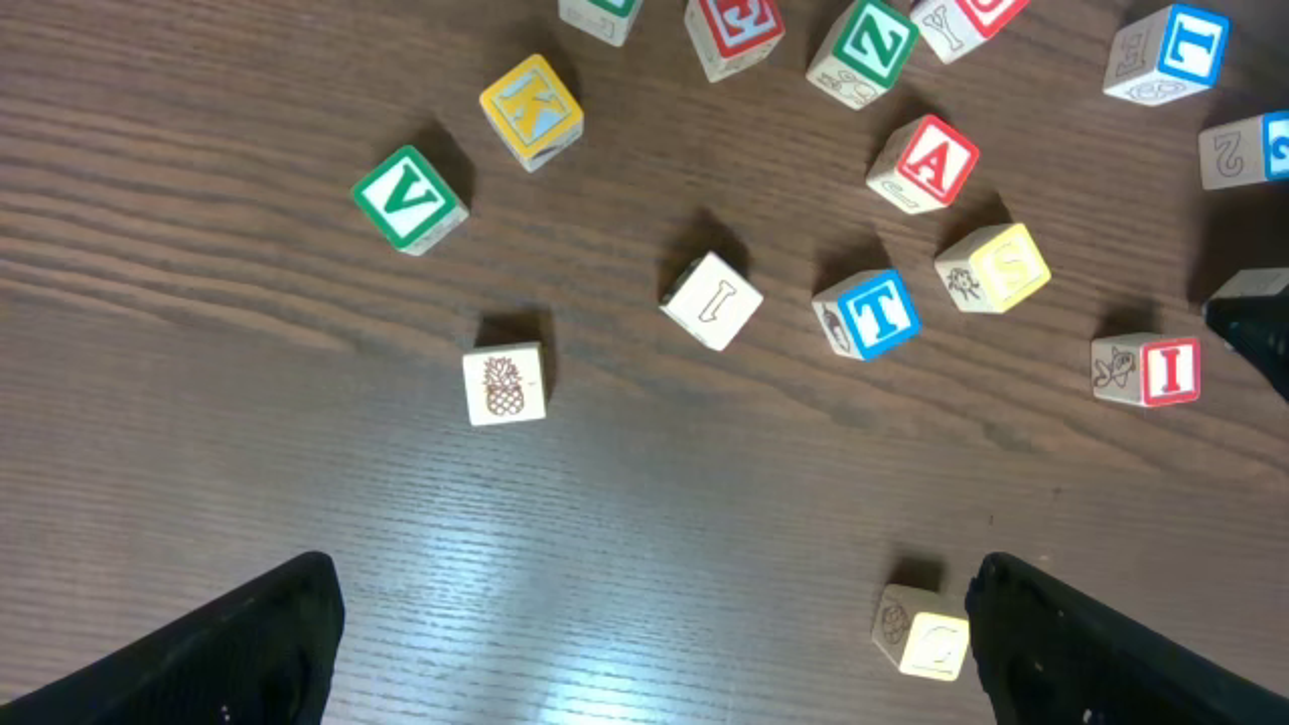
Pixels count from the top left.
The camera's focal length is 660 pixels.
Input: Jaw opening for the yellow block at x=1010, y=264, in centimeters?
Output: 2.8 centimeters
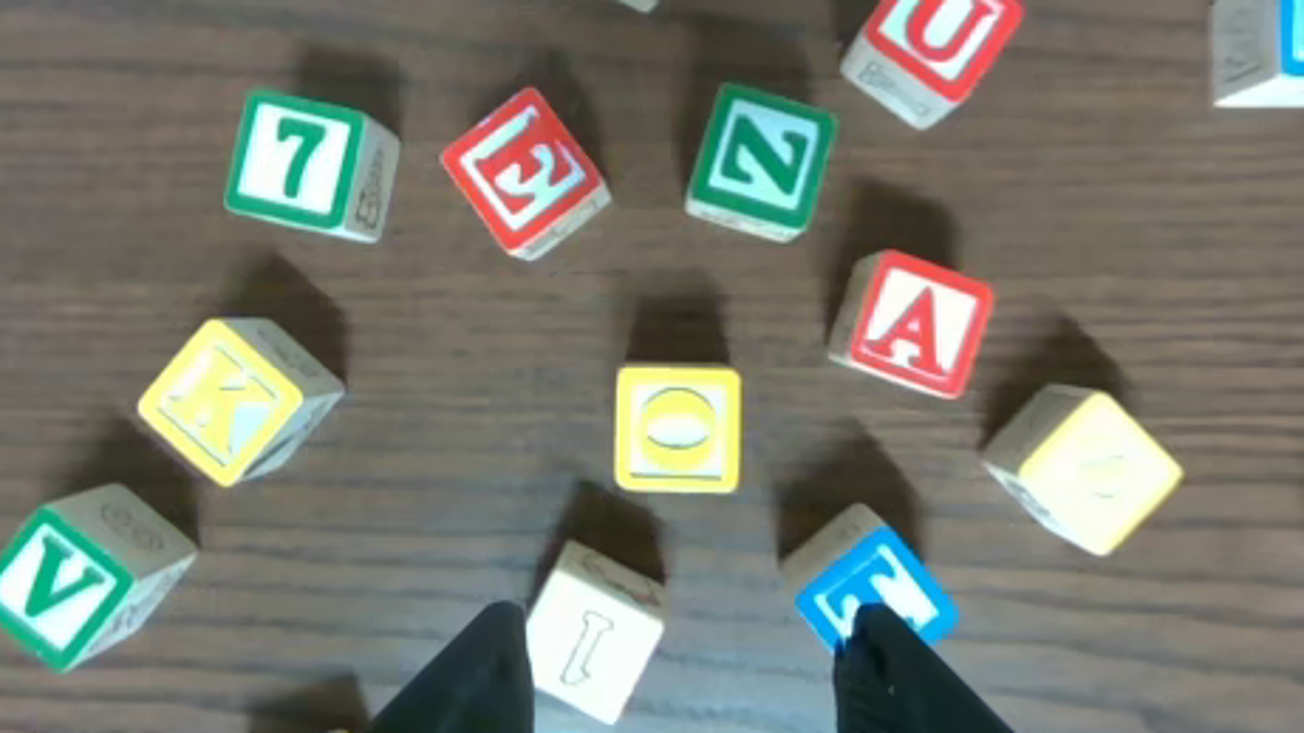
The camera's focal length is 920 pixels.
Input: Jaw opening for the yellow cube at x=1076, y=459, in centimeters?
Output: 3.8 centimeters
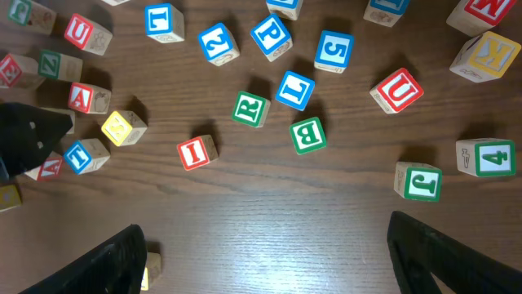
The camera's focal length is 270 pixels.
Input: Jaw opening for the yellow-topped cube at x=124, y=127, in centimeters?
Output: 4.0 centimeters
